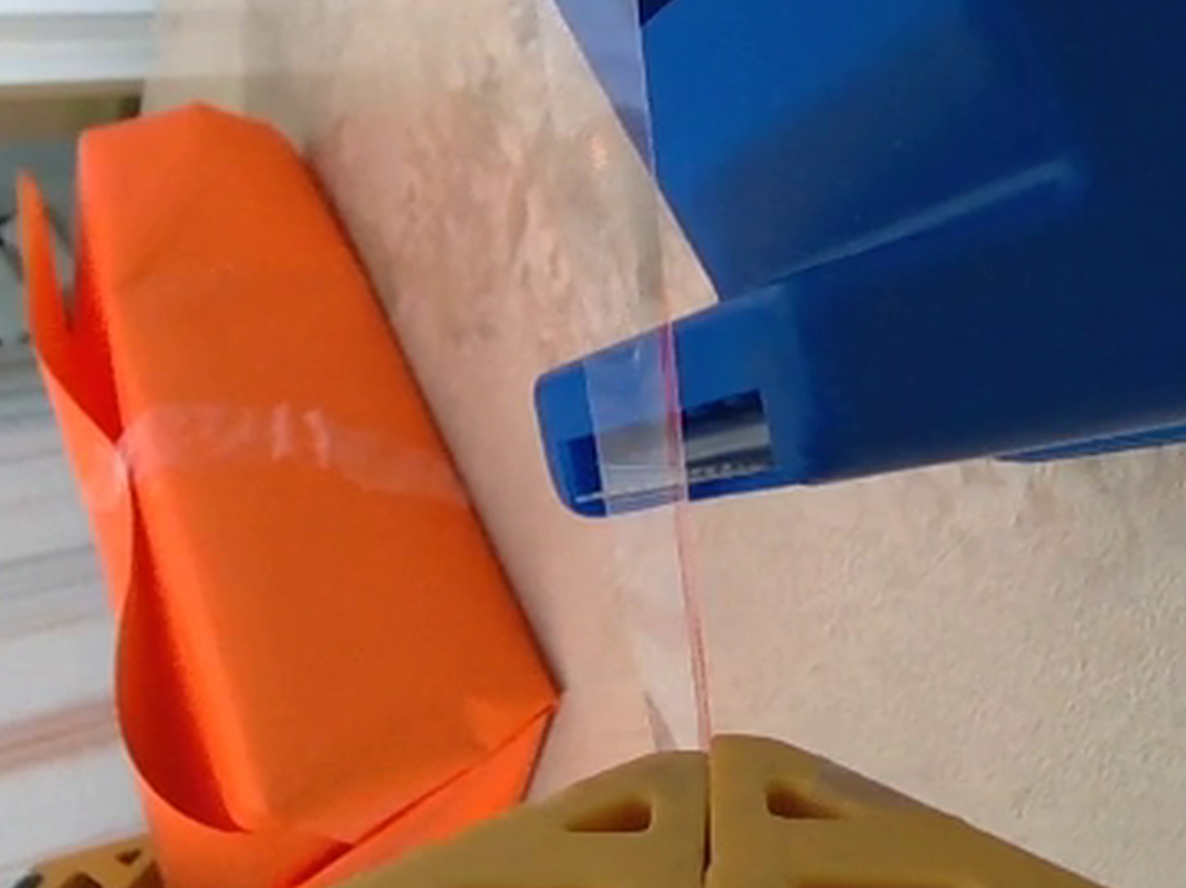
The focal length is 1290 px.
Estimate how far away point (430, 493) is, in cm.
31.9
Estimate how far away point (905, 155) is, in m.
0.10
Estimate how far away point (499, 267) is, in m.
0.29
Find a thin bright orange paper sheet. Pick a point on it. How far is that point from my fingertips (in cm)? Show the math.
Where the fingertips would meet: at (719, 804), depth ~ 9.4 cm
Thin bright orange paper sheet: at (335, 693), depth ~ 28.0 cm
Forward = object depth - fingertip depth = 28.0 - 9.4 = 18.6 cm
Right of the fingertips ~ -8.2 cm
Down from the fingertips ~ 4.3 cm
Straight-line distance = sqrt(forward**2 + right**2 + down**2) = sqrt(18.6**2 + (-8.2)**2 + 4.3**2) = 20.8 cm
